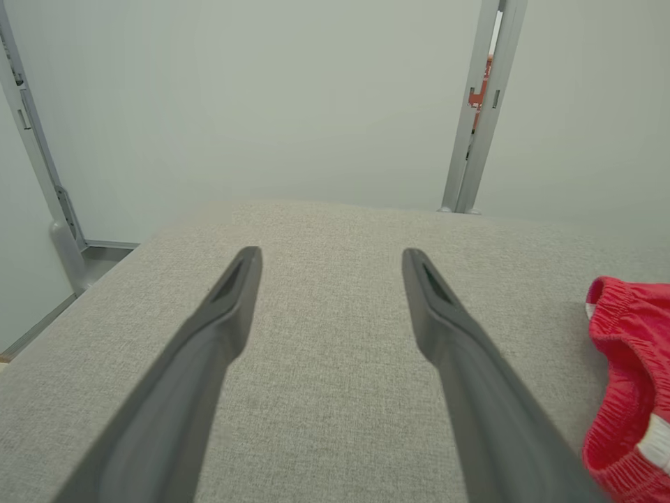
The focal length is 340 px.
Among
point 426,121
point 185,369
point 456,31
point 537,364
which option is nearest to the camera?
point 185,369

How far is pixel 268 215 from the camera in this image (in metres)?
0.454

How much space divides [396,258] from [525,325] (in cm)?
13.1

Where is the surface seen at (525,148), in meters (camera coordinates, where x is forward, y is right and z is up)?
(0.717, 0.402, 0.217)

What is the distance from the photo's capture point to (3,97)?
51.5 centimetres

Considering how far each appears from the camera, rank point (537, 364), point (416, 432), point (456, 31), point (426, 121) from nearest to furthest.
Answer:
point (416, 432), point (537, 364), point (456, 31), point (426, 121)

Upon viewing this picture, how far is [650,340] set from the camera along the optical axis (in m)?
0.238

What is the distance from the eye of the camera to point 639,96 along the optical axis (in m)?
0.645

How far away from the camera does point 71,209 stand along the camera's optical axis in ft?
2.860

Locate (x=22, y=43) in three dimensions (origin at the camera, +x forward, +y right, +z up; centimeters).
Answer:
(65.9, -67.1, 44.7)

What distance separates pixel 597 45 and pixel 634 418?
0.706m

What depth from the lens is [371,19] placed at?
61.8 cm

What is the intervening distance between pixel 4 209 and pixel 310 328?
0.632 meters

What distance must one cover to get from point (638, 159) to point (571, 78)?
23.6 centimetres

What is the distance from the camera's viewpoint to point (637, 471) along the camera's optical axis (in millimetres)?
168

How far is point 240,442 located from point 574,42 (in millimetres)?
812

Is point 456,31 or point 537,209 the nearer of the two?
point 456,31

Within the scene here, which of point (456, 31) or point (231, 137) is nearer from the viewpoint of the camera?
point (456, 31)

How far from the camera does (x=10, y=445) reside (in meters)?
0.195

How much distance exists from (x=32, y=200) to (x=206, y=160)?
13.59 inches

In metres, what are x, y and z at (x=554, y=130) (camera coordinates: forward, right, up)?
(0.693, 0.448, 0.248)

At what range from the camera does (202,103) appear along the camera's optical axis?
715mm

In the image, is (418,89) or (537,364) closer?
(537,364)
